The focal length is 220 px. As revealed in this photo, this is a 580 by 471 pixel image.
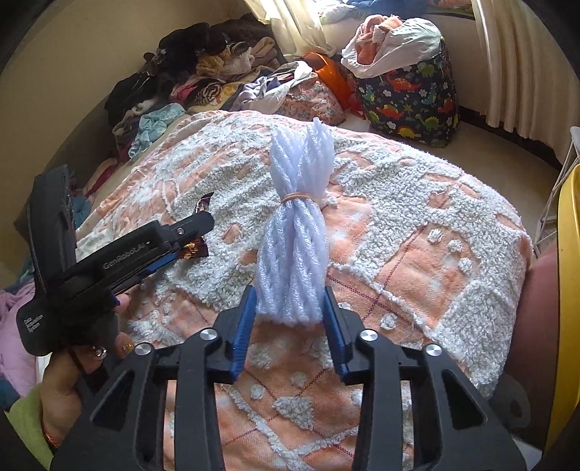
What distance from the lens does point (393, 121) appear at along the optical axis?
853 mm

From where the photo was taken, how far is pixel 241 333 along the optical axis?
8.4 cm

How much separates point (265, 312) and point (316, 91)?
131.7 cm

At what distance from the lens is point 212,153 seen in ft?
1.030

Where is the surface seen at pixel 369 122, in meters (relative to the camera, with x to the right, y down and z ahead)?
(0.446, -0.634, 1.048)

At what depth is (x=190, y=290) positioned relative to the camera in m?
0.179

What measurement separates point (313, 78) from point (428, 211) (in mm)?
1287

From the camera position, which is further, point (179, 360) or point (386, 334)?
point (386, 334)

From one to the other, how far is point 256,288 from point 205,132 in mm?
461

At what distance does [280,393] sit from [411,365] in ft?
0.255

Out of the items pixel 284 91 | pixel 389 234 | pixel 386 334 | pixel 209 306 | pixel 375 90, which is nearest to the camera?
pixel 386 334

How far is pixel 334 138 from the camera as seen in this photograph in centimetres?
21.7

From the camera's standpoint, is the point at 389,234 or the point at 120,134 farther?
the point at 120,134

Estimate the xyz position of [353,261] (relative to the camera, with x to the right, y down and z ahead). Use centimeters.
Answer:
(4.1, 1.5, 13.6)

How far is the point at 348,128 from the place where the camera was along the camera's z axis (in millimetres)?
1171

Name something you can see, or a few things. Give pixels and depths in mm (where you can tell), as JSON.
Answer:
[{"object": "wrapper", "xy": [194, 250], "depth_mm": 194}, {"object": "dinosaur-print laundry bag", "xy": [410, 98], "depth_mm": 680}, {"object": "yellow-rimmed bin", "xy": [569, 290]}]

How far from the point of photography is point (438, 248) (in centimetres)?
12.2

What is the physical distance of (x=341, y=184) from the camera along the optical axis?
0.610ft
